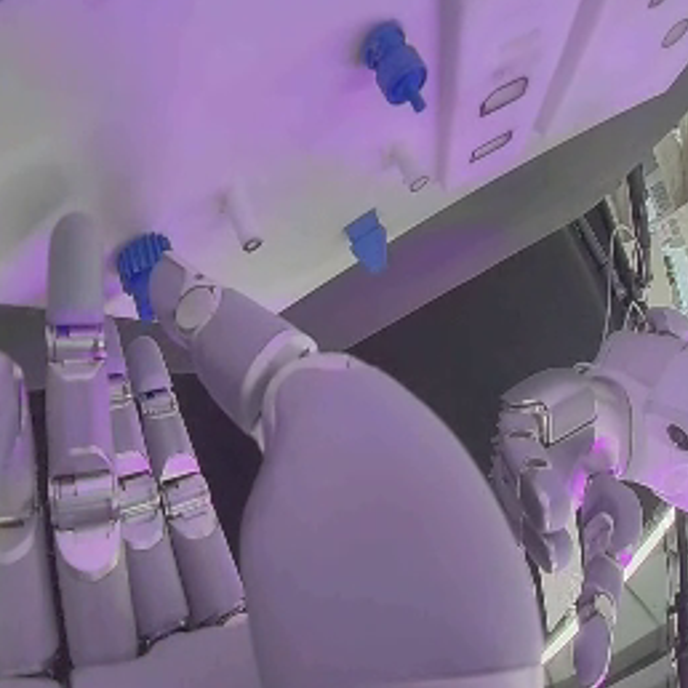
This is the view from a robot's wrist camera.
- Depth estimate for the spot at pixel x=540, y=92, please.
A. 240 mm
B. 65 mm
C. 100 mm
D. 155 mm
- D. 155 mm
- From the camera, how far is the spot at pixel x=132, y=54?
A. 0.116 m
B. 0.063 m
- B. 0.063 m
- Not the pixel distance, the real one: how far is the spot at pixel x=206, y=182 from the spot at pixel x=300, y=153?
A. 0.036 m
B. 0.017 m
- A. 0.036 m
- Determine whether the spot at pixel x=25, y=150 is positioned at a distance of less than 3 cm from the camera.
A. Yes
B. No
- B. No
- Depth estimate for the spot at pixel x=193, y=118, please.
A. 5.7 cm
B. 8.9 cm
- B. 8.9 cm
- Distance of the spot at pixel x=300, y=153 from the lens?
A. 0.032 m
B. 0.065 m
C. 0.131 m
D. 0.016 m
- C. 0.131 m
